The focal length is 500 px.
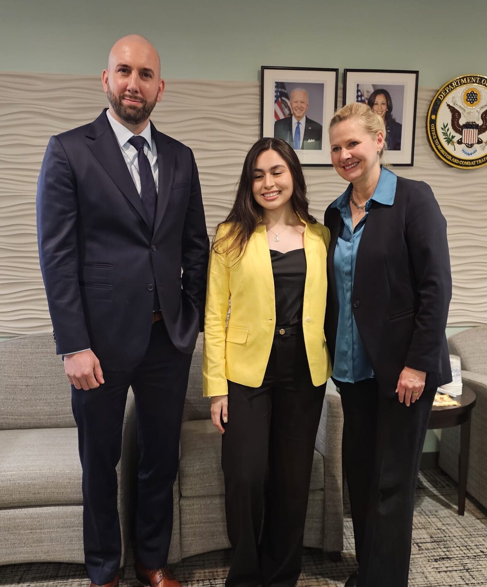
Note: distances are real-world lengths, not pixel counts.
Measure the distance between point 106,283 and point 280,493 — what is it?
97 cm

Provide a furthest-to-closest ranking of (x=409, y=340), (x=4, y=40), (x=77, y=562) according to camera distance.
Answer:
(x=4, y=40) → (x=77, y=562) → (x=409, y=340)

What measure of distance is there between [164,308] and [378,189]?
815 millimetres

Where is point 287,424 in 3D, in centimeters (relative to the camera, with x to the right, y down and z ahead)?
(15, 46, 175)

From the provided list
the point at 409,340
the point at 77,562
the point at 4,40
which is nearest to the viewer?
the point at 409,340

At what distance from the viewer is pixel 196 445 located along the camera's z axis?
2.07 meters

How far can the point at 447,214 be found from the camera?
2.84 metres

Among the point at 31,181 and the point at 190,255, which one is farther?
the point at 31,181

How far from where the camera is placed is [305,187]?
1.81 metres

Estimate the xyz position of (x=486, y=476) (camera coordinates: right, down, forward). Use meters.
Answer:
(1.18, 0.89, 2.40)

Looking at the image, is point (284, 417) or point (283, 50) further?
point (283, 50)

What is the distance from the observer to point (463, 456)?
7.81 feet

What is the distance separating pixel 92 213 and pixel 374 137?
0.95 metres

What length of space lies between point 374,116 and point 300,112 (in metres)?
1.07

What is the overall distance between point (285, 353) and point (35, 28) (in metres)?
2.04

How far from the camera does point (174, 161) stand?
174cm

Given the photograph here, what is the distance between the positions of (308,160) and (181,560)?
6.65 feet

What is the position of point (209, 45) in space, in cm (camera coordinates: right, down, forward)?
(-17, -128, 256)

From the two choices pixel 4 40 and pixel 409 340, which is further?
pixel 4 40

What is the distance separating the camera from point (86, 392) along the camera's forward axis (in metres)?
1.66

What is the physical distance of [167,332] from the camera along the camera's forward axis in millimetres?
1716

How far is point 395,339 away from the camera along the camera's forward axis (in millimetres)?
1598

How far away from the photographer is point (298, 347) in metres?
1.70
